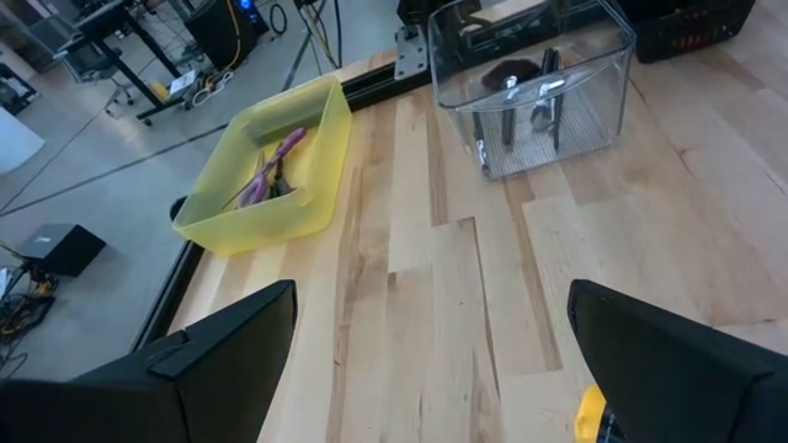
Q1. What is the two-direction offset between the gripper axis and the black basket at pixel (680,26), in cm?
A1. Right by 26.2 cm / up by 10.6 cm.

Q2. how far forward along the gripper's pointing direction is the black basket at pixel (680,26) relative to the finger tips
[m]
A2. 0.328 m.

